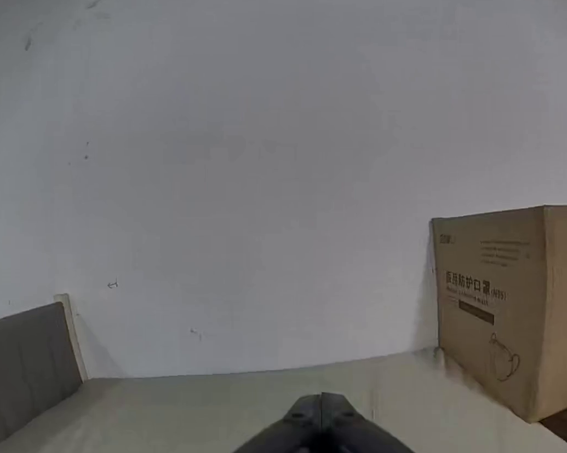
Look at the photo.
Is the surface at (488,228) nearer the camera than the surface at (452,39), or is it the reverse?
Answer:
the surface at (488,228)
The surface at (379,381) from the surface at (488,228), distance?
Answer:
0.559 m
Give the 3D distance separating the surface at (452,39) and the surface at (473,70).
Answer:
0.171 m
